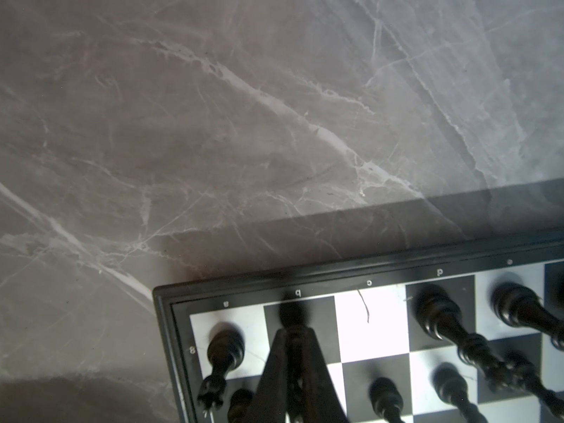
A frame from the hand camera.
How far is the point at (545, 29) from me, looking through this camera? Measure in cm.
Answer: Approximately 11.3 cm.
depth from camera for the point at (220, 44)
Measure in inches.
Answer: Somewhere near 4.7 in.
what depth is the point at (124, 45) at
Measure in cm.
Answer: 12.0 cm, roughly.
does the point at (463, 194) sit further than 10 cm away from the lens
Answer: Yes.
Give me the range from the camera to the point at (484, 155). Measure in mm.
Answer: Approximately 123 mm.
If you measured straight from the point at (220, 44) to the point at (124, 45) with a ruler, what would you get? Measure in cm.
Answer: Roughly 4.7 cm in a straight line.
